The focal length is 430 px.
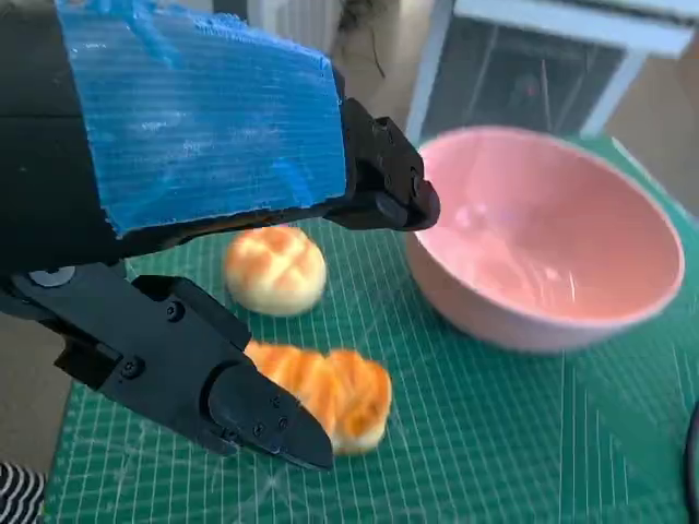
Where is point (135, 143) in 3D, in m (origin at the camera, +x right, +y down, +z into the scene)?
(-0.027, -0.016, 0.055)

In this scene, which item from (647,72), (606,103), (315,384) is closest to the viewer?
(315,384)

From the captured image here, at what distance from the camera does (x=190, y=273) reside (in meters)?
0.347

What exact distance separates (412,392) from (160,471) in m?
0.167

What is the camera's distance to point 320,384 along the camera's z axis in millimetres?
250

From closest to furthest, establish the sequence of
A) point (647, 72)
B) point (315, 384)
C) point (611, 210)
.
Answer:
1. point (315, 384)
2. point (611, 210)
3. point (647, 72)

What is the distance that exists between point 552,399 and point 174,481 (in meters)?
0.258

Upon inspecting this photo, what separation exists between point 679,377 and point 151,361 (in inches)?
15.35

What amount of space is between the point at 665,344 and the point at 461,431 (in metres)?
0.198

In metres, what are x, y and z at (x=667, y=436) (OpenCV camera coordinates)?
(0.223, 0.120, 0.296)

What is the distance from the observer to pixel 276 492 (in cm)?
25.2

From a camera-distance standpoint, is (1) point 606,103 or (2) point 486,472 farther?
(1) point 606,103

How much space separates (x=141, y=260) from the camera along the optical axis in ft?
1.150

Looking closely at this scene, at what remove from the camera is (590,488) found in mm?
270

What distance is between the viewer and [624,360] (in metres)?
0.332

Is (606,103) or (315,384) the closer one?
(315,384)

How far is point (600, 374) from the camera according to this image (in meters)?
0.323

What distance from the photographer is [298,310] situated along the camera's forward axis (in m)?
0.318

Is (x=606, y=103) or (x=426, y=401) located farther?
(x=606, y=103)

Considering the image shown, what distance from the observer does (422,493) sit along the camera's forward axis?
10.20 inches

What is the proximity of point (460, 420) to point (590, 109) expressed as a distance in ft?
4.497

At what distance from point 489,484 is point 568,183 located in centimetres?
24.8

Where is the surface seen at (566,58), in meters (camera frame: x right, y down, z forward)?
(0.645, -0.610, 1.254)
